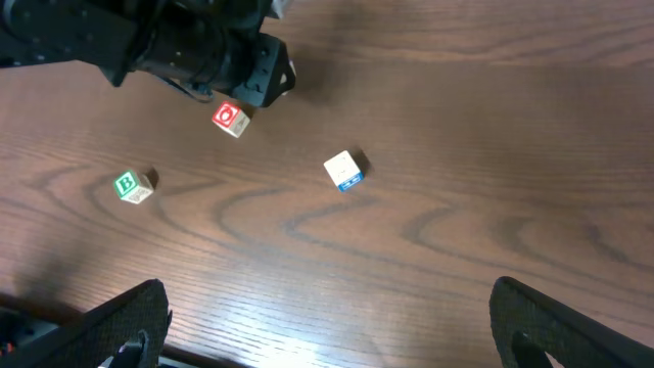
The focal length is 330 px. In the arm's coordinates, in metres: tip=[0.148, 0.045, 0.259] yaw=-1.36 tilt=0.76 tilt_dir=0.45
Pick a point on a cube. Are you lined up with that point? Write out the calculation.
Cube: at (343, 172)
Spot straight below the gripper: (380, 291)
Offset right in the picture ≈ -0.034 m
Offset up in the picture ≈ 0.124 m
Picture right, in the arm's axes = (cos(yaw), sin(yaw)) = (cos(-1.36), sin(-1.36)) = (0.209, -0.978)
Picture up, in the arm's axes = (-sin(yaw), cos(yaw)) = (0.978, 0.209)
Move = offset right × picture right + offset up × picture up = -0.034 × (0.209, -0.978) + 0.124 × (0.978, 0.209) = (0.114, 0.059) m
Target = tip + move = (0.148, 0.045) + (0.114, 0.059) = (0.262, 0.104) m
Length of the move = √(0.114² + 0.059²) = 0.128 m
Lined up (within 0.02 m)? 0.128 ≥ 0.02, so no
